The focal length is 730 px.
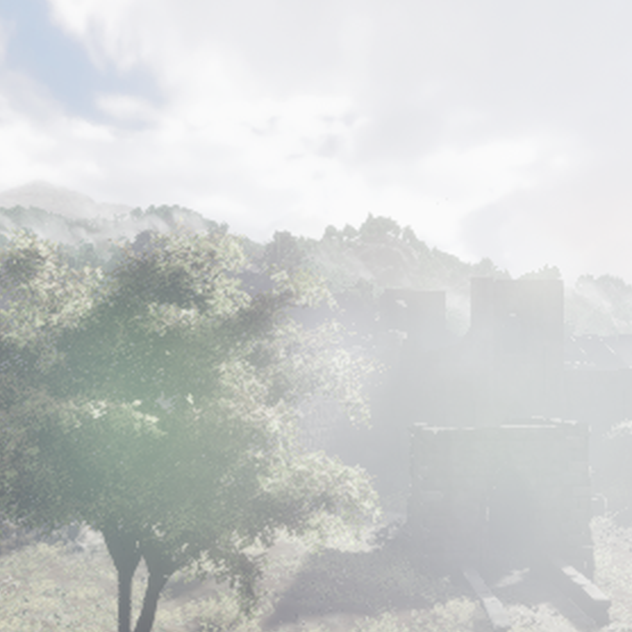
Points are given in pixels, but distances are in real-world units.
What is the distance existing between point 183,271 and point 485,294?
33733mm

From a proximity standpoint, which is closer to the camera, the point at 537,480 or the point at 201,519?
the point at 201,519

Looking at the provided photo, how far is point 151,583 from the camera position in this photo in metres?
15.8

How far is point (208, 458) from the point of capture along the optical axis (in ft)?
44.8

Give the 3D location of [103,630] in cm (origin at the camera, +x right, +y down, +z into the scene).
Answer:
(-521, 819, 2032)

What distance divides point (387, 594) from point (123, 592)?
7955 millimetres

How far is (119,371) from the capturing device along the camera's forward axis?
15.6 metres

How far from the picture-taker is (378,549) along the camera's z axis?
93.9 feet

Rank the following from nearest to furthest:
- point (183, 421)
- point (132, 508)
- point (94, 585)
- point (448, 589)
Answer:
1. point (183, 421)
2. point (132, 508)
3. point (448, 589)
4. point (94, 585)

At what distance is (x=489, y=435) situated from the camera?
24866mm

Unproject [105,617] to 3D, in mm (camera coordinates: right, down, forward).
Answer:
(-5327, 8108, 20996)

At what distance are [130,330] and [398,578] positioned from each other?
12.2m

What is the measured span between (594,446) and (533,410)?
16.0 feet

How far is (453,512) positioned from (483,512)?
3.37ft

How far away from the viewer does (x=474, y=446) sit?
24.9 meters

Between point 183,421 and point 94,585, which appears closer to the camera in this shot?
point 183,421

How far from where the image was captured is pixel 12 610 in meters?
21.4

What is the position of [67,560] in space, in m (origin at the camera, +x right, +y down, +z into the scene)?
(-7.64, 7.93, 25.51)

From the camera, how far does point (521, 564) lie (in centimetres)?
2705

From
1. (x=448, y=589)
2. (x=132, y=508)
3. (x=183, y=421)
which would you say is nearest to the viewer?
(x=183, y=421)

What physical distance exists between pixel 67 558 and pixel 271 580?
7.33 m

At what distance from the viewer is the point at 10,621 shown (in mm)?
20872

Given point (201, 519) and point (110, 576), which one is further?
point (110, 576)
